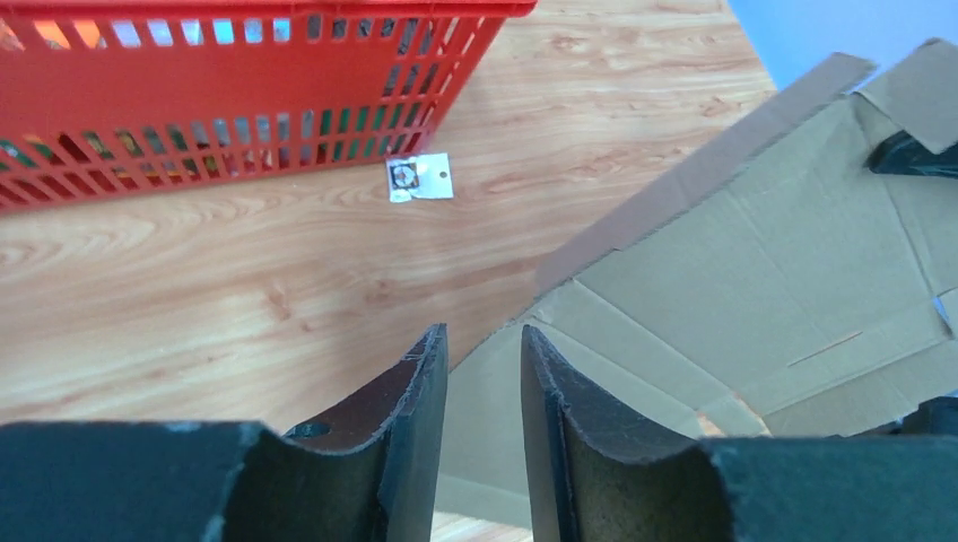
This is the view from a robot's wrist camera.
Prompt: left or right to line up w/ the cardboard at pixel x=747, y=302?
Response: Right

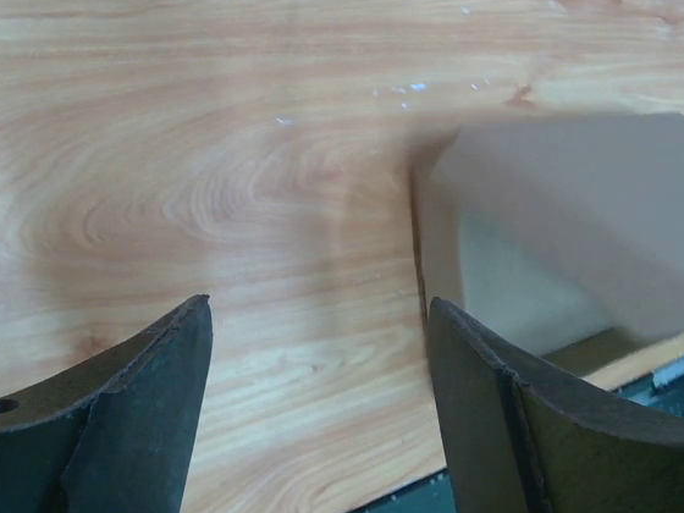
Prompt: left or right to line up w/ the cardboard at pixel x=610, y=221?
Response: Right

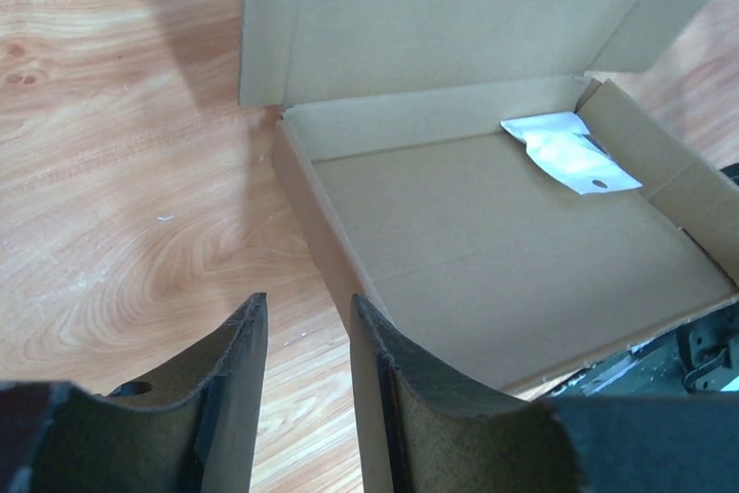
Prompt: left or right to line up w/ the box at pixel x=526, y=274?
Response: Right

